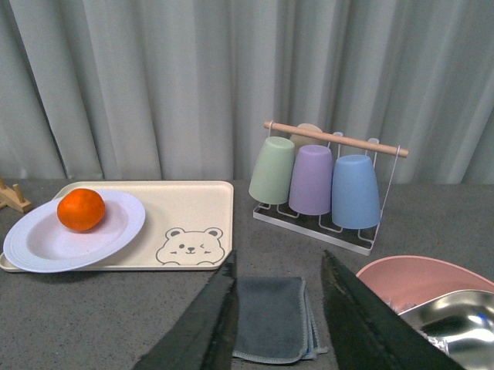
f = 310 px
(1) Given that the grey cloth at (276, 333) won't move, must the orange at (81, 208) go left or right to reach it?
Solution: right
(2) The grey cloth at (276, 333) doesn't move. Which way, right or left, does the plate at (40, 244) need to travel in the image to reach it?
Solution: right
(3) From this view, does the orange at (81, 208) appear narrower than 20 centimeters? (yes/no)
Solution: yes
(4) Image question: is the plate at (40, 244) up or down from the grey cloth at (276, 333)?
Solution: up
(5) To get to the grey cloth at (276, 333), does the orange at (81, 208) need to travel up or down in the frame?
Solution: down
